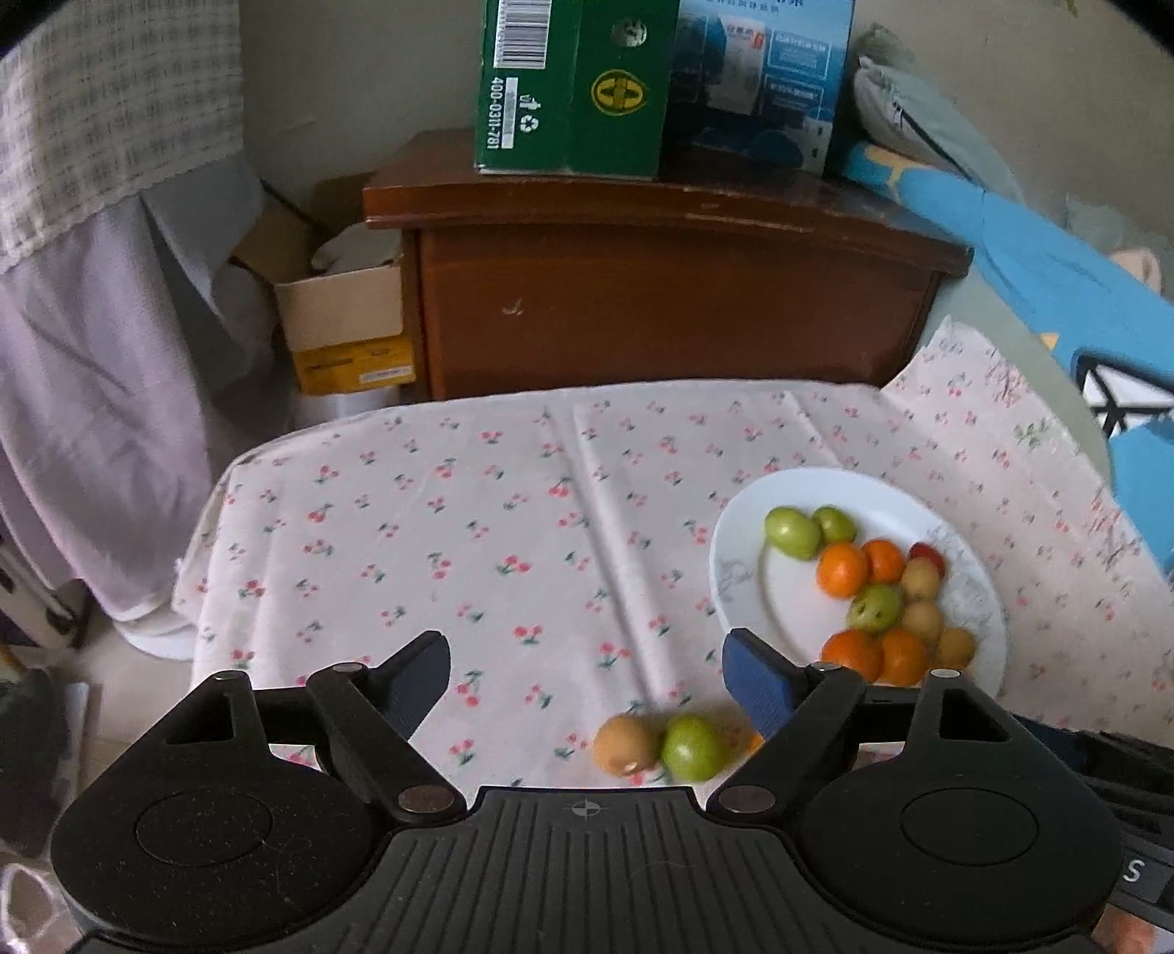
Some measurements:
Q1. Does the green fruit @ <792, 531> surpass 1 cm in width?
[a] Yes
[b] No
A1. a

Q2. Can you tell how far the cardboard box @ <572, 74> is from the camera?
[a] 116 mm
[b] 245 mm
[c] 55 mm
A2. b

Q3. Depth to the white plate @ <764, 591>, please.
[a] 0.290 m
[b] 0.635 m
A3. a

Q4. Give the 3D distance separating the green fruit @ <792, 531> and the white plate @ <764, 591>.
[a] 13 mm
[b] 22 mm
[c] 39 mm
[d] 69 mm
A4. c

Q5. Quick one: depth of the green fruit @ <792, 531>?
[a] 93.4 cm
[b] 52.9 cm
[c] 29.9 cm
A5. c

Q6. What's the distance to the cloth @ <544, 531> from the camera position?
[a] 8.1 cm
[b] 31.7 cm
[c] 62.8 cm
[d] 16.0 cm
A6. b

